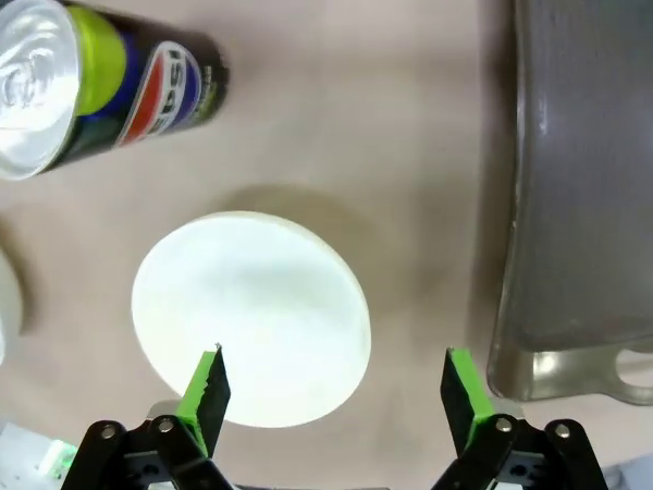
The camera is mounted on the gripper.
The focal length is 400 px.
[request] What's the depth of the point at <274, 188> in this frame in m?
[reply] I'd say 0.198m.
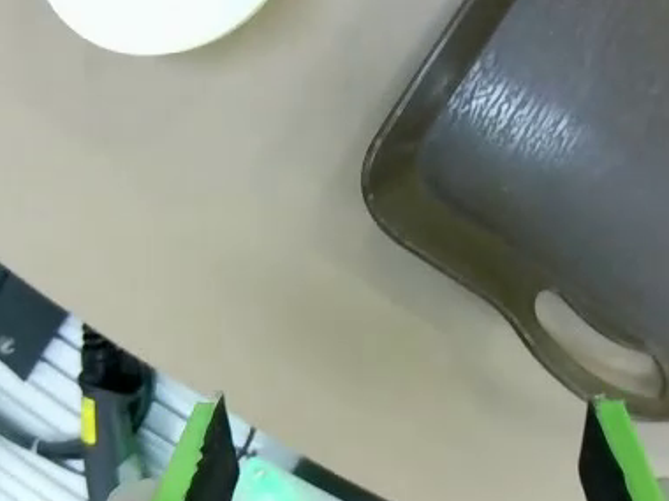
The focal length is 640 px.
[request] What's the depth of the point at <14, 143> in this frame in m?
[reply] I'd say 0.299m.
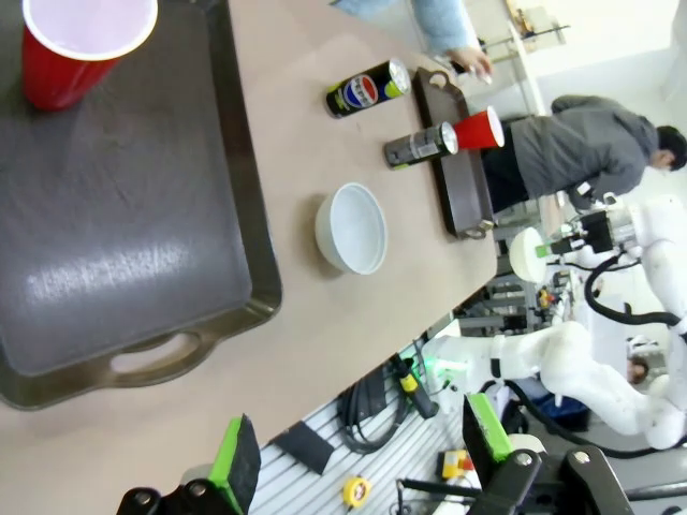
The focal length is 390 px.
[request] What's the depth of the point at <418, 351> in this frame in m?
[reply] I'd say 0.885m.
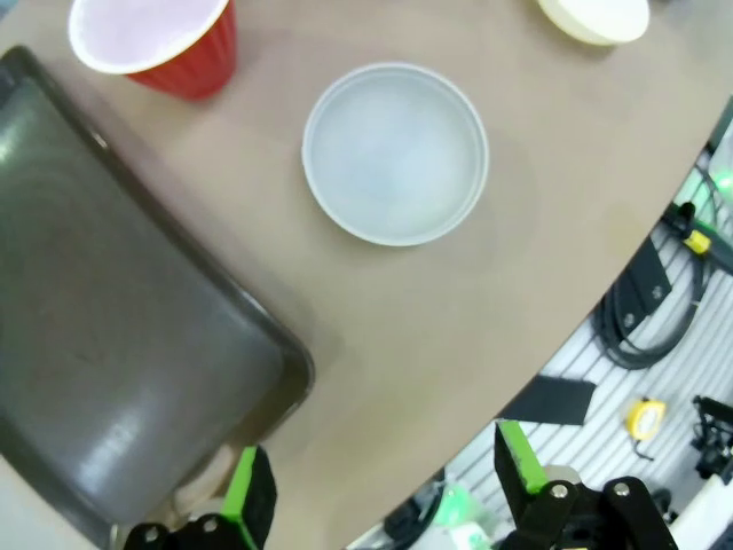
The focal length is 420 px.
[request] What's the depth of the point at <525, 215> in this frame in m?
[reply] I'd say 0.280m.
